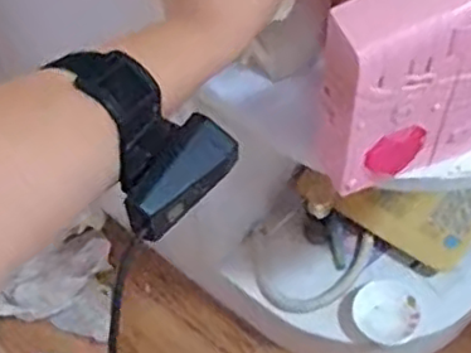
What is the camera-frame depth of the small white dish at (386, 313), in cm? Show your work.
Edge pixels: (350, 313), (421, 313)
Physical size parallel to the image plane ~ 7.9 cm
Apparent size = 421 - 350 = 71 px
Focal length ~ 750 px
Depth = focal length * physical size / apparent size = 750 * 7.9 / 71 = 83.5 cm
